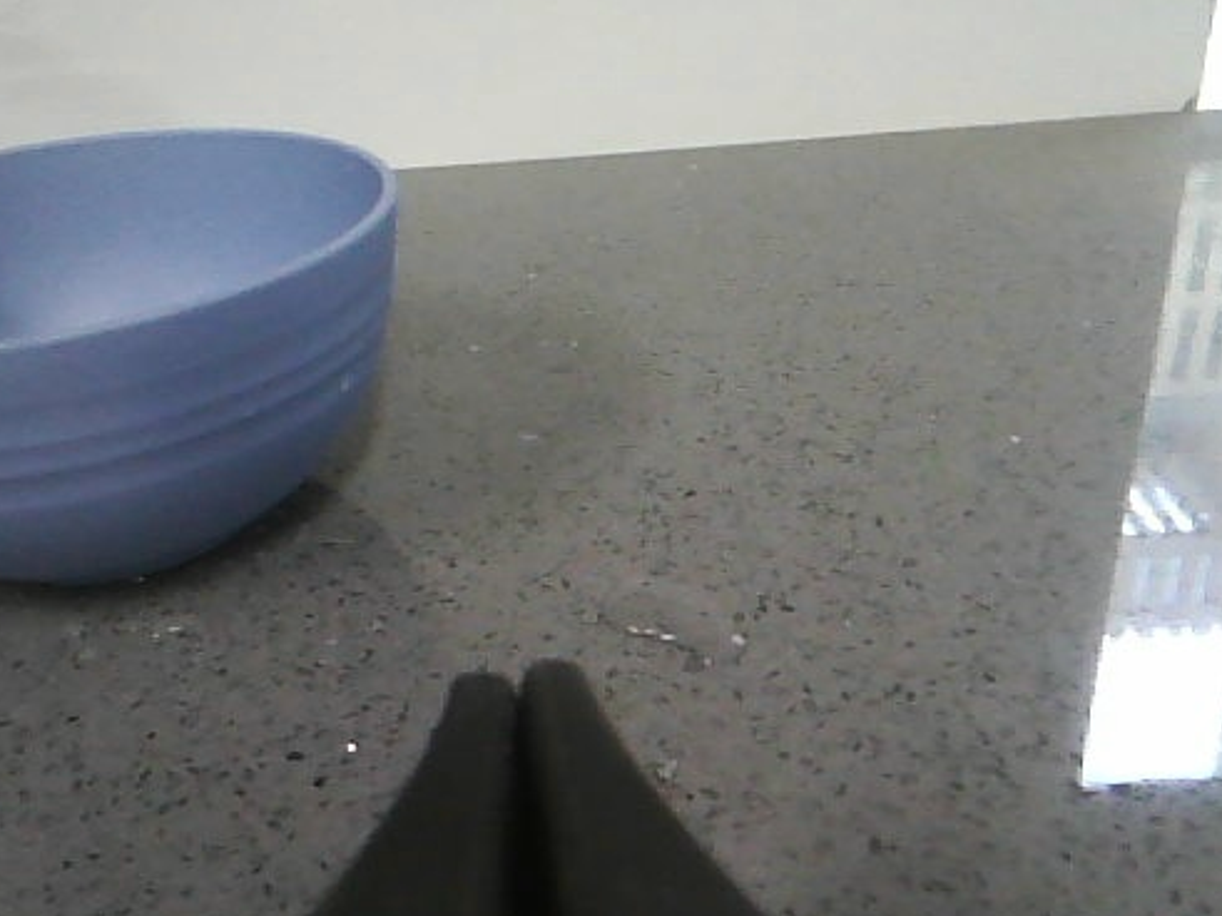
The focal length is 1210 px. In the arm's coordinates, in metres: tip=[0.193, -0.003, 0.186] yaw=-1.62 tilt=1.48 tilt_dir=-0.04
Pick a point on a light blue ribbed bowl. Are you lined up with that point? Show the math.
Light blue ribbed bowl: pixel (58, 342)
Going straight down, the gripper lands: below the image
Offset right in the image ≈ -0.077 m
Offset up in the image ≈ 0.098 m
Image right, in the arm's axes = (cos(yaw), sin(yaw)) = (cos(-1.62), sin(-1.62)) = (-0.049, -0.999)
Image up, in the arm's axes = (-sin(yaw), cos(yaw)) = (0.999, -0.049)
Move = offset right × image right + offset up × image up = -0.077 × (-0.049, -0.999) + 0.098 × (0.999, -0.049) = (0.102, 0.072) m
Target = tip + move = (0.193, -0.003) + (0.102, 0.072) = (0.295, 0.069) m
Distance to move = √(0.102² + 0.072²) = 0.125 m
Lined up (within 0.02 m)? 0.125 ≥ 0.02, so no
